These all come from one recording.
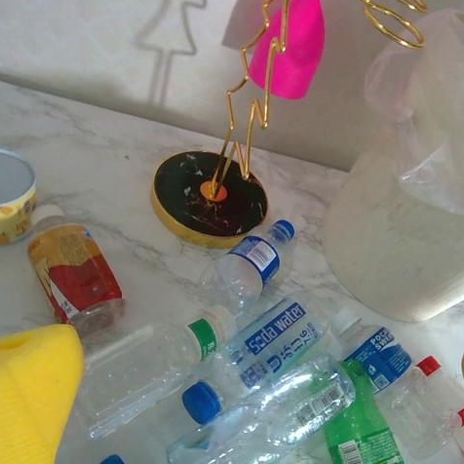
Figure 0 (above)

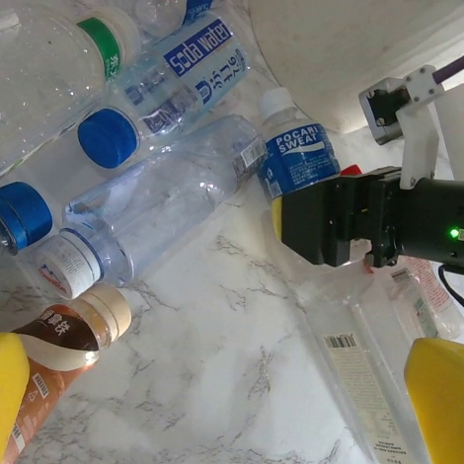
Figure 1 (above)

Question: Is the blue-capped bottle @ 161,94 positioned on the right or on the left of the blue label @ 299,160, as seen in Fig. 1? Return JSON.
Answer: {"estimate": "left"}

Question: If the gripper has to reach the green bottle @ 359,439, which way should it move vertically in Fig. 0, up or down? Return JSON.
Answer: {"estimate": "down"}

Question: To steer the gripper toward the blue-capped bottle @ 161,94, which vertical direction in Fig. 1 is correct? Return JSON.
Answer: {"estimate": "up"}

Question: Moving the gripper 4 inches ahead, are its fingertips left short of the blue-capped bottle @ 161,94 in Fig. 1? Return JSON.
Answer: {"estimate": true}

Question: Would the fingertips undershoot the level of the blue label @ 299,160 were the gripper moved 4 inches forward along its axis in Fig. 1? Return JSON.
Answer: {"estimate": true}

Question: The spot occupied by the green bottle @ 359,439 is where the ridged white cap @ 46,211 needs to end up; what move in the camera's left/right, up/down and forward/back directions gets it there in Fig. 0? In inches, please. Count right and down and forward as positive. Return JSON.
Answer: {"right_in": 11.7, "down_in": 8.0, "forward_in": -1.5}

